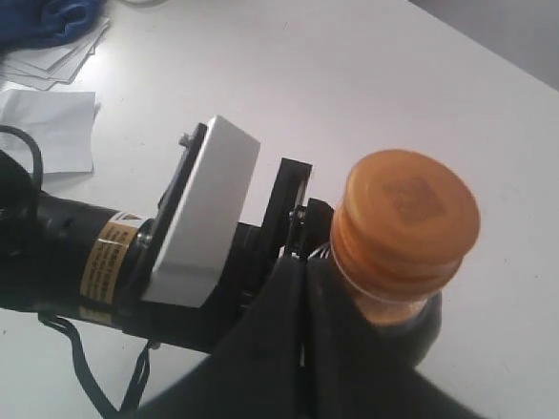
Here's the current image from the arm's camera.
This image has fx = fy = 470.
Taken left-right from the claw, the bottle located at (405, 219) is located twenty-nine millimetres to the right.
The gripper, to aim squarely at the bottle located at (405, 219), must move in the image up.
